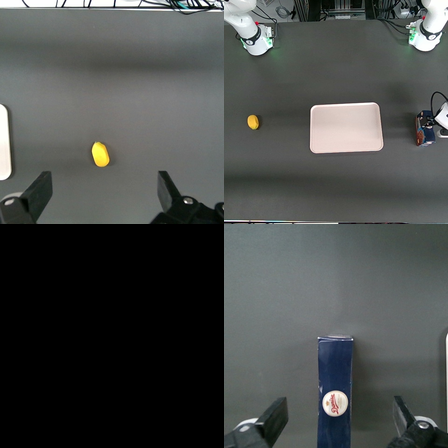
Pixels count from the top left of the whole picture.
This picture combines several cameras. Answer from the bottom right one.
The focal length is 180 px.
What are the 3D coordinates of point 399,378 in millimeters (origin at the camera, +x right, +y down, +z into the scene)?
(119, 80, 328)

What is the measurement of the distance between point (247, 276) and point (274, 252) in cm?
6.5

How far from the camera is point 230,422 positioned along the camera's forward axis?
343 millimetres

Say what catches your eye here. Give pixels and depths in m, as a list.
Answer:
- round white-red logo [335, 402]: 0.212 m

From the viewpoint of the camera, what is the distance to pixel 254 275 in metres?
0.33

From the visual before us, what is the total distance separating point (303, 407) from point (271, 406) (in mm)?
218

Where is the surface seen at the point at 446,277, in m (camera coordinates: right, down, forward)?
(0.204, -0.108, 0.318)

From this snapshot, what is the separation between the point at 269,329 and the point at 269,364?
6.3 cm

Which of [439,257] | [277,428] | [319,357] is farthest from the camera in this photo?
[439,257]

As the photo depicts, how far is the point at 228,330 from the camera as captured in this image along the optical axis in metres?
0.34

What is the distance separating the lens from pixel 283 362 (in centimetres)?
33.7

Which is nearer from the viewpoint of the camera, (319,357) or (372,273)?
(319,357)

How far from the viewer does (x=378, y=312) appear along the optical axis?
0.33 metres

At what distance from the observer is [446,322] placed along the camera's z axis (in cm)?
32.0

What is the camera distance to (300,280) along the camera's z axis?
0.33 m

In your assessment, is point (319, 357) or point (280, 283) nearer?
point (319, 357)

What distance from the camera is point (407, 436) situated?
0.291ft

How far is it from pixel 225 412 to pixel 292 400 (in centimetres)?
12.3
